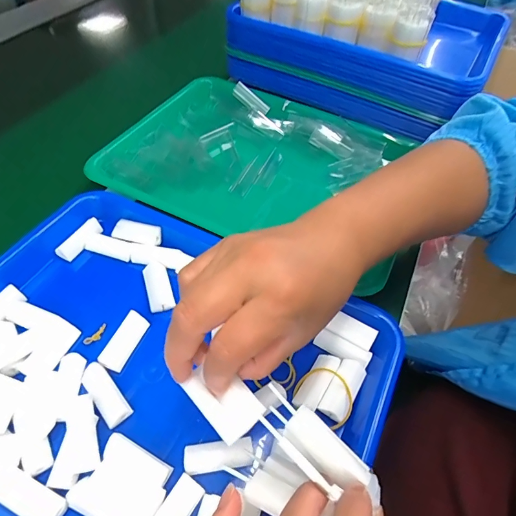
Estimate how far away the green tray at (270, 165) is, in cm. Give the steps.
Endpoints: (84, 173), (416, 143)
True span ≈ 39.1 cm
Span in pixels = √((416 - 84)² + (173 - 143)²) = 333 px
Focal length ≈ 370 px
Distance = focal length × true span / span in pixels = 370 × 39.1 / 333 = 43.4 cm
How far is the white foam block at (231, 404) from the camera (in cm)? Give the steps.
Endpoints: (197, 368), (249, 430)
True span ≈ 4.5 cm
Span in pixels = √((249 - 197)² + (430 - 368)²) = 81 px
Distance = focal length × true span / span in pixels = 370 × 4.5 / 81 = 20.6 cm
